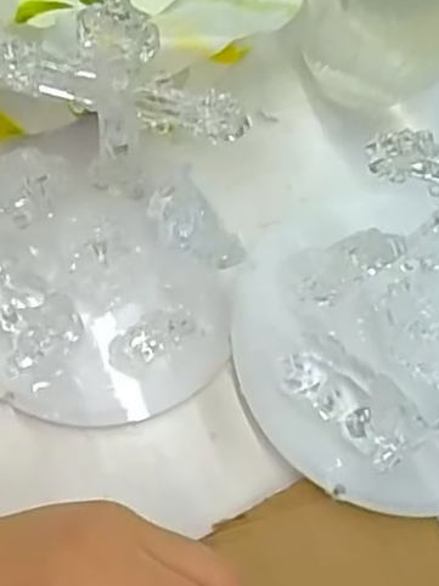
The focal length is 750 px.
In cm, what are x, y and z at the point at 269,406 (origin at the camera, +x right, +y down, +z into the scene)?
(1.9, 4.4, 29.5)

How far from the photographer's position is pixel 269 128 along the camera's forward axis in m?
0.341

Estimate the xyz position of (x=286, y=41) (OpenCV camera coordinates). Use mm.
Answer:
(31, -118, 352)

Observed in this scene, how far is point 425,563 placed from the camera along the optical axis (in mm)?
289

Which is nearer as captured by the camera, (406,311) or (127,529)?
(127,529)

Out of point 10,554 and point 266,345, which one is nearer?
point 10,554

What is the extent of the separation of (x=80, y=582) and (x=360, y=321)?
0.142m

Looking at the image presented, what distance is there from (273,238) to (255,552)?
0.124 meters

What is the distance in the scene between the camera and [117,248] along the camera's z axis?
293mm

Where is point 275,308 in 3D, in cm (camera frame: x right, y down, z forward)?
(2.1, 0.6, 29.7)

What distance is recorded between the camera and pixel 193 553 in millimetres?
226

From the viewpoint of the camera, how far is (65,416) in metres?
0.290

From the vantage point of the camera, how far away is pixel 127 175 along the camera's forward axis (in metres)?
0.311

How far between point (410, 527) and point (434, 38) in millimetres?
184

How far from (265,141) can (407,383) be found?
123 millimetres

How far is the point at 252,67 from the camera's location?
35.0 cm

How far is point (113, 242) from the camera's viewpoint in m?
0.292

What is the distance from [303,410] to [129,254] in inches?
3.54

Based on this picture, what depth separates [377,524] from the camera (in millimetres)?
289

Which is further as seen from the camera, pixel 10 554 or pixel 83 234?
pixel 83 234
